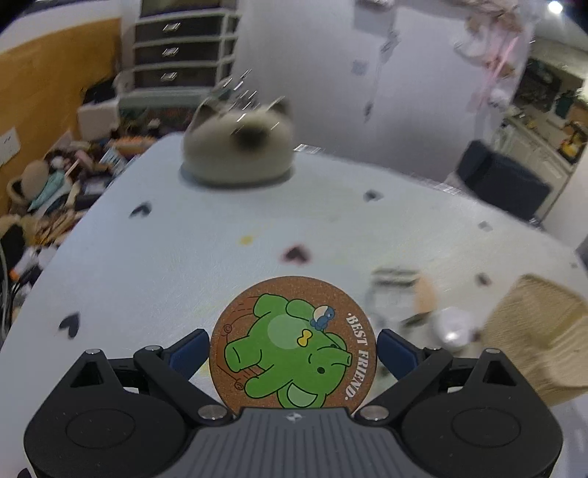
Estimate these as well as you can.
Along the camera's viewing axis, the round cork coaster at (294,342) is 5 inches out.
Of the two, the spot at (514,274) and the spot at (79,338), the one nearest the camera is the spot at (79,338).
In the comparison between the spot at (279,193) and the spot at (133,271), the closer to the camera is the spot at (133,271).
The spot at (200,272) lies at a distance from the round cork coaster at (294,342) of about 7 inches.
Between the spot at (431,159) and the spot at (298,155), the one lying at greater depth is the spot at (431,159).
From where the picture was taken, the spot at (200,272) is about 11 inches away.
